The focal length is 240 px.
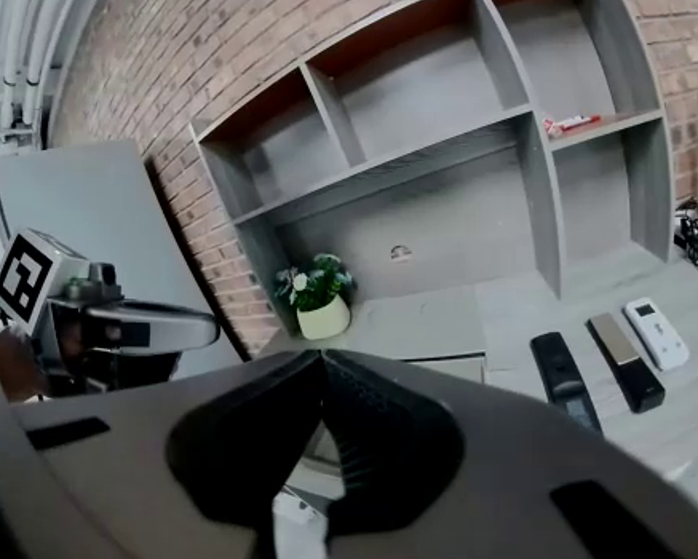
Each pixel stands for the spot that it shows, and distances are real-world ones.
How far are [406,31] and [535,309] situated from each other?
1.836 feet

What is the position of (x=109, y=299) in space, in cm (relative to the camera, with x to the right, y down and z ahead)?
(-22.2, 2.9, 16.7)

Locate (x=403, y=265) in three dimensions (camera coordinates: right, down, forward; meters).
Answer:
(0.133, -0.032, 0.592)

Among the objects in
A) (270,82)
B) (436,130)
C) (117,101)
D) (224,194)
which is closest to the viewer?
(270,82)

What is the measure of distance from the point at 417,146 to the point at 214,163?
45.2 cm

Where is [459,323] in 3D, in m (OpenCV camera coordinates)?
(0.186, 0.077, 0.403)

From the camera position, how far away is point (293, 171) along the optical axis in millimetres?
545

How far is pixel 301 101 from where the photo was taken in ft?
1.465

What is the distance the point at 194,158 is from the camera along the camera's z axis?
2.045 ft

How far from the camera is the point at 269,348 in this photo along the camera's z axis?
62.6cm

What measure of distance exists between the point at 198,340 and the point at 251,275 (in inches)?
25.87

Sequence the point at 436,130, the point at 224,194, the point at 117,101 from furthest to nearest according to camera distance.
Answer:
the point at 117,101 > the point at 224,194 > the point at 436,130

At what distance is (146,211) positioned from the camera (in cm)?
63.3

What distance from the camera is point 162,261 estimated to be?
0.684 m

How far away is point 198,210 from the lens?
0.721 meters

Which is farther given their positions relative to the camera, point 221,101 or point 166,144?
point 166,144

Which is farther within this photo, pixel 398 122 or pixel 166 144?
pixel 166 144

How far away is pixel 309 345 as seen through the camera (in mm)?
584

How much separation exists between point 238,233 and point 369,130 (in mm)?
379

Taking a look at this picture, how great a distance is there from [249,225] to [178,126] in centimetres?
48.3

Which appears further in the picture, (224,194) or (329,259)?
(329,259)

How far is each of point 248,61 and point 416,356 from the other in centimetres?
76.1

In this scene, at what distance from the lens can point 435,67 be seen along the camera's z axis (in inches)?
13.77
